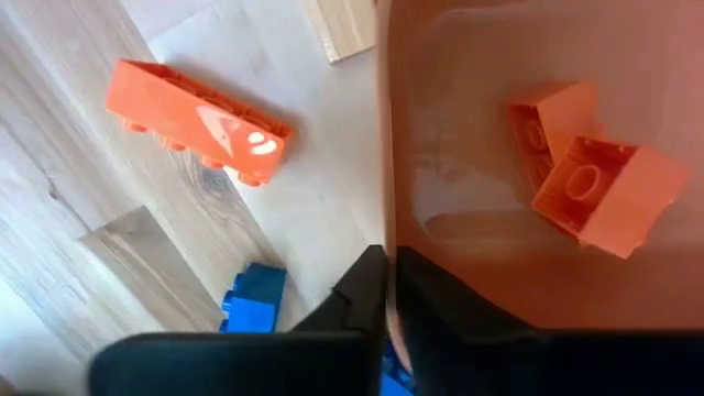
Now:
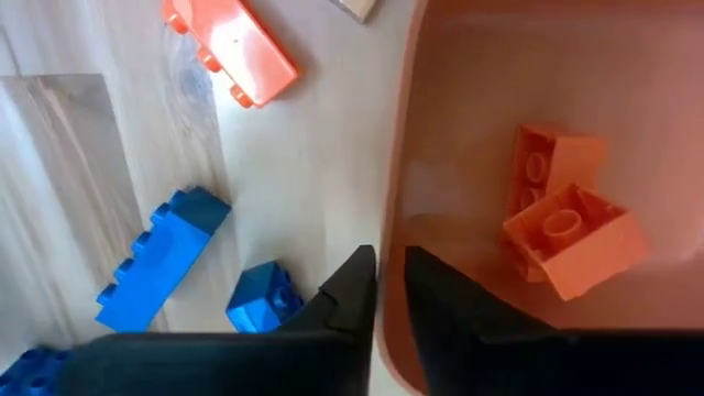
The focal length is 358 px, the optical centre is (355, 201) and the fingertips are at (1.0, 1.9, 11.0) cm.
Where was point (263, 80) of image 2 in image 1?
[260, 158]
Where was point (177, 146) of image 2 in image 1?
[222, 238]
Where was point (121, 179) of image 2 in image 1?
[193, 283]
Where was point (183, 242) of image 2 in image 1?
[255, 318]
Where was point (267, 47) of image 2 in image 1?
[252, 129]
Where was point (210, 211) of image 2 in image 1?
[270, 281]
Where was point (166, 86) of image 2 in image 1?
[192, 192]
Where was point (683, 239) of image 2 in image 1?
out of view
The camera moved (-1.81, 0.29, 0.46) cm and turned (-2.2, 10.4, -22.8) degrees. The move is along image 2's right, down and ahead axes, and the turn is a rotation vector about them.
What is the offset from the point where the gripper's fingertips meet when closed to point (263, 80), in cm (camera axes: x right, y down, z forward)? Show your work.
Same point in image 1: (260, 158)
Lens distortion: small
Corrected for the turn = (260, 158) rotated by (2.2, -10.4, 22.8) degrees = (216, 92)
Disparity in x = 216 - 263 = -47 px
Pixels from centre = 216 - 355 = -139 px
Depth = (focal length · move right - pixels from centre · move ahead) / disparity = (358 · (-1.81) - (-139) · 0.46) / (-47) = (-647.98 - (-63.94)) / (-47) = -584.04 / (-47) = 12.4 cm
Right of the camera = (x - centre x) · depth / focal length = (263 - 355) · 12.4 / 358 = -3.2 cm
Down from the camera = (y - centre y) · depth / focal length = (80 - 201) · 12.4 / 358 = -4.2 cm
From the fingertips = (right, down, depth) - fingertips = (-3.2, -4.2, 12.4) - (1.0, 1.9, 11.0) = (-4.2, -6.1, 1.4) cm
Between the fingers? no
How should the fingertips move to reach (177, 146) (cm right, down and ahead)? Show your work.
Same point in image 1: (222, 238)
Lens distortion: small
Corrected for the turn = (222, 238) rotated by (2.2, -10.4, 22.8) degrees = (142, 154)
Disparity in x = 142 - 177 = -35 px
Pixels from centre = 142 - 355 = -213 px
Depth = (focal length · move right - pixels from centre · move ahead) / disparity = (358 · (-1.81) - (-213) · 0.46) / (-35) = (-647.98 - (-97.98)) / (-35) = -550 / (-35) = 15.7 cm
Right of the camera = (x - centre x) · depth / focal length = (177 - 355) · 15.7 / 358 = -7.8 cm
Down from the camera = (y - centre y) · depth / focal length = (146 - 201) · 15.7 / 358 = -2.4 cm
From the fingertips = (right, down, depth) - fingertips = (-7.8, -2.4, 15.7) - (1.0, 1.9, 11.0) = (-8.8, -4.3, 4.7) cm
Between the fingers? no
